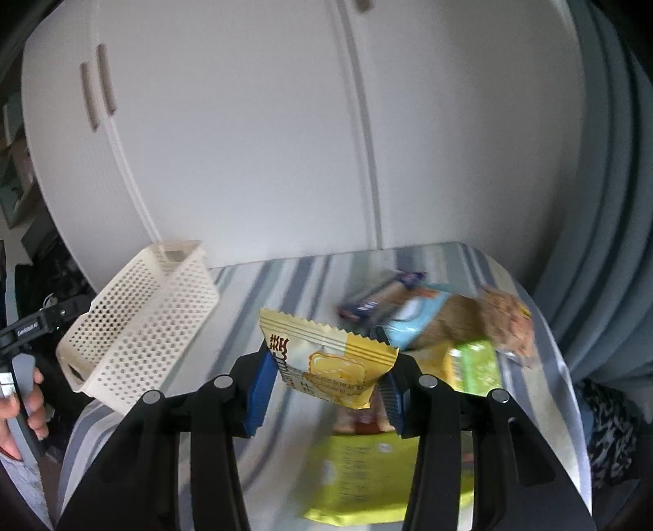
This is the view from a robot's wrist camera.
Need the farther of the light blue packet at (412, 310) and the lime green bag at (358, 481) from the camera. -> light blue packet
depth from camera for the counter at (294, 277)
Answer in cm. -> 40.5
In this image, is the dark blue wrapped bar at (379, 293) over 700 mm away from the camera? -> No
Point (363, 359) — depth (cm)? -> 8.8
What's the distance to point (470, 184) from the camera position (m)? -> 0.332
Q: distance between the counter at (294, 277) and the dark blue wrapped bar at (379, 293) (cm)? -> 15.9
